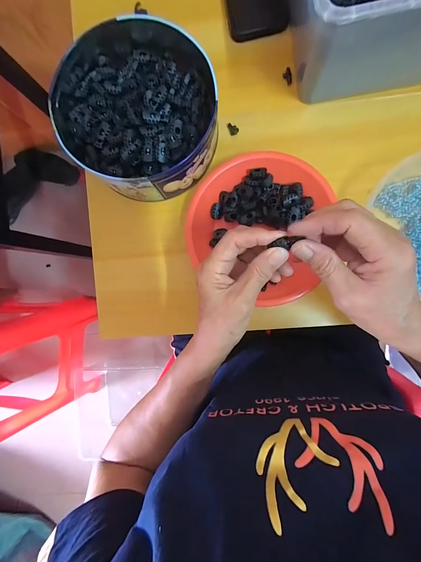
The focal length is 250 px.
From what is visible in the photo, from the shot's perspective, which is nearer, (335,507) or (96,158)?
(335,507)

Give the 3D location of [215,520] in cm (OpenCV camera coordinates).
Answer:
(0.3, 14.7, 15.6)

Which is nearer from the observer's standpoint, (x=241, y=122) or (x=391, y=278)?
(x=391, y=278)

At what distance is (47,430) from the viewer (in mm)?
1111

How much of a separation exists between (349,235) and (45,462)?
1.449 meters

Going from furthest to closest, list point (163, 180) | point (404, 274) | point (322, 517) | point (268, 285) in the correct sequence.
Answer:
point (268, 285)
point (163, 180)
point (404, 274)
point (322, 517)

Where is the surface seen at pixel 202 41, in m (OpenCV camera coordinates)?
(-0.011, -0.330, 0.349)

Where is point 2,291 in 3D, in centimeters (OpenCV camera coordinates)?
(-67.9, 3.4, 82.6)

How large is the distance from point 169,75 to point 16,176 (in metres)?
0.877

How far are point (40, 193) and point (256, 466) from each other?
1093 mm

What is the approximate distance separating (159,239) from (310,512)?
0.325m

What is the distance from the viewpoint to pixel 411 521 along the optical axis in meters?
0.144

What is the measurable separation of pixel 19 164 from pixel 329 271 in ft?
3.680

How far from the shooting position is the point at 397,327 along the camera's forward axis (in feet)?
0.665

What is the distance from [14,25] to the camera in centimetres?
49.2

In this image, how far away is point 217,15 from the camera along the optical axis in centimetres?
34.9

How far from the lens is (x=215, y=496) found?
0.546 ft

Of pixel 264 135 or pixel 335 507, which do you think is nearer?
pixel 335 507

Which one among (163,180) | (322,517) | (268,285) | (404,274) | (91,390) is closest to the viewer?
(322,517)

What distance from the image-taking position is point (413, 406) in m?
0.390

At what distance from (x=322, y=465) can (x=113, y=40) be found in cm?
52.5

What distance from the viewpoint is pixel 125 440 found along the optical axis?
295 mm

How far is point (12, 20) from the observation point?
0.487m
